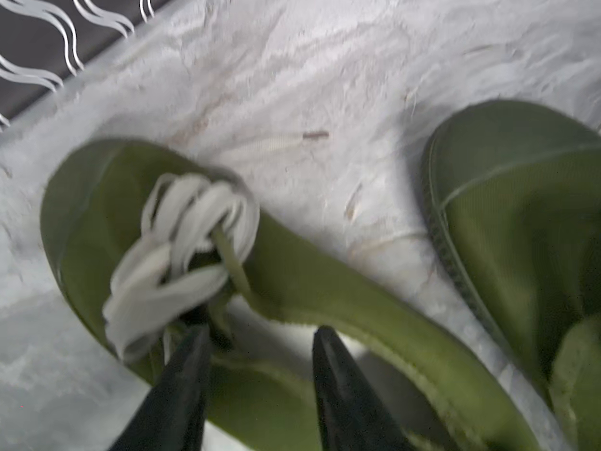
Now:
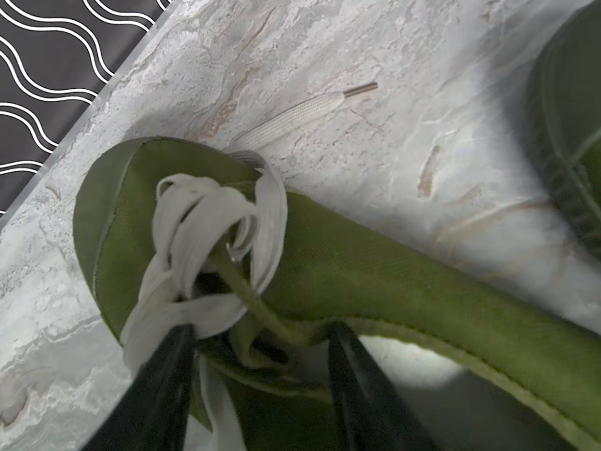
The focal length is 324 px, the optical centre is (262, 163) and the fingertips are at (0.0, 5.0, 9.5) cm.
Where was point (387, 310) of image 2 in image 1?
[322, 303]
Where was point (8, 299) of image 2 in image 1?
out of view
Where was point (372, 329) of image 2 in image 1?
[311, 318]
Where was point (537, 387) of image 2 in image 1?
[412, 361]
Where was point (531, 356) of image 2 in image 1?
[411, 341]
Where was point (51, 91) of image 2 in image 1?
[16, 71]
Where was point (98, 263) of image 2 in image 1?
[66, 243]
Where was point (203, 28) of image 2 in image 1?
[185, 49]
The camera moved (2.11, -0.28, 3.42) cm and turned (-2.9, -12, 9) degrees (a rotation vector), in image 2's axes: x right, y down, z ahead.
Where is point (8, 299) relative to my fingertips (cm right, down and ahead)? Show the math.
Same point in image 1: out of view, so can't triangulate
Depth by eye: about 24.0 cm
Right of the camera: about -18.8 cm
Down from the camera: about 9.4 cm
Offset = (right, down, depth) - fingertips = (-18.8, 9.4, 24.0) - (0.0, 5.0, 9.5) = (-18.8, 4.4, 14.5) cm
Is that point where the fingertips would close? no
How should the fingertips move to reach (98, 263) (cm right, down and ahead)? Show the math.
Same point in image 1: (66, 243)
Lens distortion: small
Corrected for the turn = (66, 243) rotated by (2.9, 12, -9) degrees = (163, 241)
Disparity in x = 163 - 98 = 65 px
Pixels from centre = 163 - 262 = -99 px
Depth = (focal length * move right - pixels from centre * move ahead) / disparity = (324 * 2.11 - (-99) * 3.42) / 65 = (683.64 - (-338.58)) / 65 = 1022.22 / 65 = 15.7 cm
Right of the camera: about -8.0 cm
Down from the camera: about 4.5 cm
Offset = (right, down, depth) - fingertips = (-8.0, 4.5, 15.7) - (0.0, 5.0, 9.5) = (-8.0, -0.5, 6.2) cm
Is that point where the fingertips would close? no
